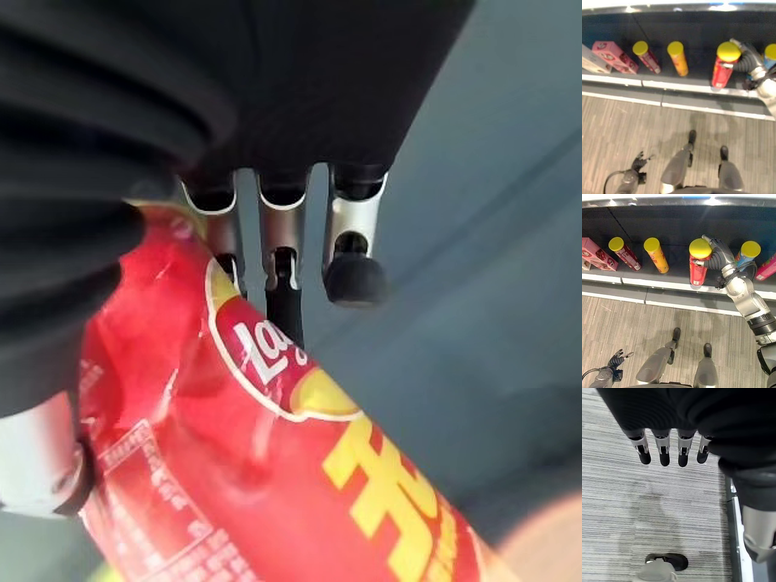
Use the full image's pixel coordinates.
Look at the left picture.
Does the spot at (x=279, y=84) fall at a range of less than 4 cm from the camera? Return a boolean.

false

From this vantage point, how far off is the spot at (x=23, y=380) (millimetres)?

~60 mm

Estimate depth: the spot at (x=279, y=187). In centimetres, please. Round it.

~12 cm

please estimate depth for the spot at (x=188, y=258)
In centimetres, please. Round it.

~10 cm

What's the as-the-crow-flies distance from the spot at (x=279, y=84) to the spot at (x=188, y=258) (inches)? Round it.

~2 in

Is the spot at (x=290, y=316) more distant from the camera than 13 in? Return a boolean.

false

